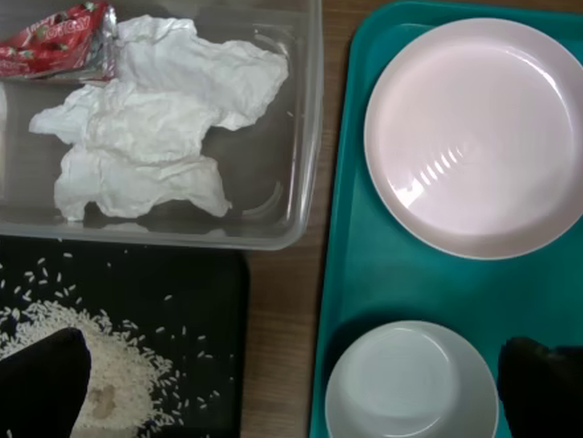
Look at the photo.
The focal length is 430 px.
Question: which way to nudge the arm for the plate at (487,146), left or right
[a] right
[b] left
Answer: [a] right

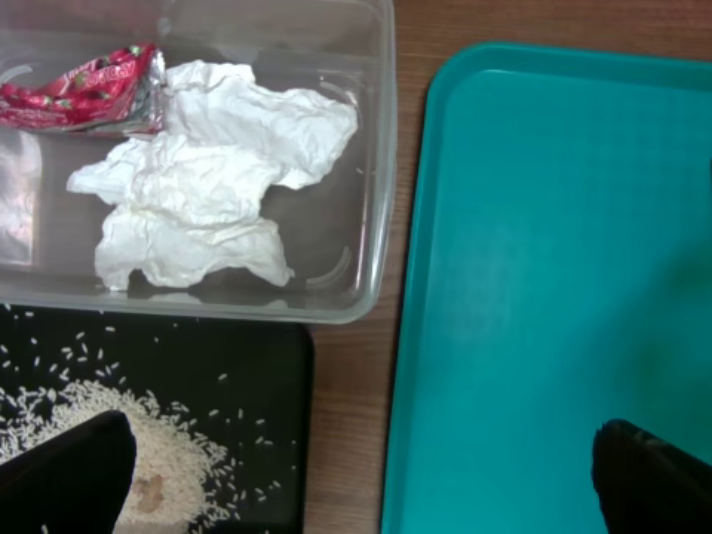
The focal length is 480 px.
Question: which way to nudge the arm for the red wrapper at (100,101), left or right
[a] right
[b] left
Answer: [b] left

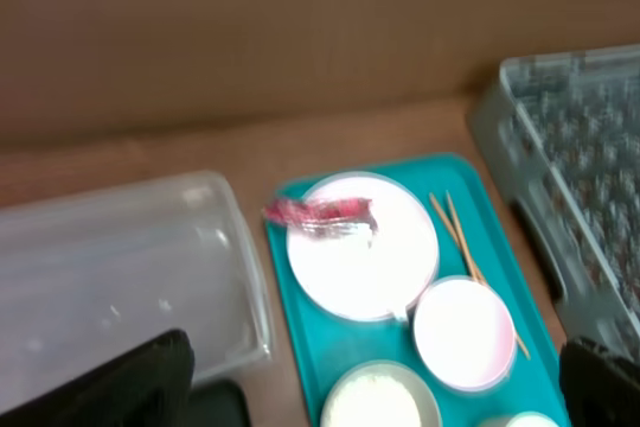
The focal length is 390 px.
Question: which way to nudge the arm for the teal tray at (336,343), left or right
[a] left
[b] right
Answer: [a] left

